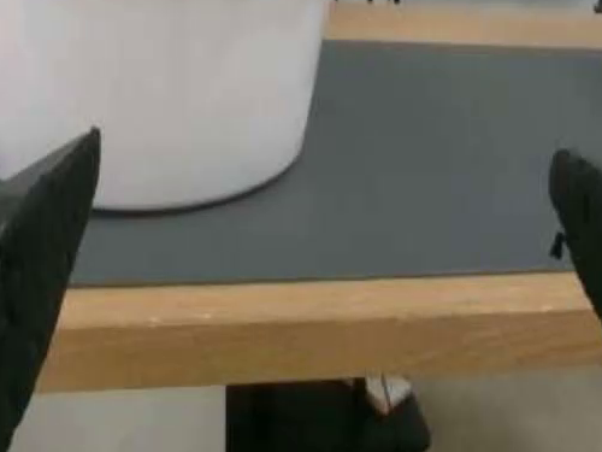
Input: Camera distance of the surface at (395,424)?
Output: 131.8cm
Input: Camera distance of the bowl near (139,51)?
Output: 23.9cm
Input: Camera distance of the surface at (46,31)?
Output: 23.5cm
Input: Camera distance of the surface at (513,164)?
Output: 36.8cm
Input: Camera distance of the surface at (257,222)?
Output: 28.6cm
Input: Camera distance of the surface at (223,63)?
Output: 25.5cm
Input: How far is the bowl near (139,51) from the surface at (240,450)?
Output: 103.9cm
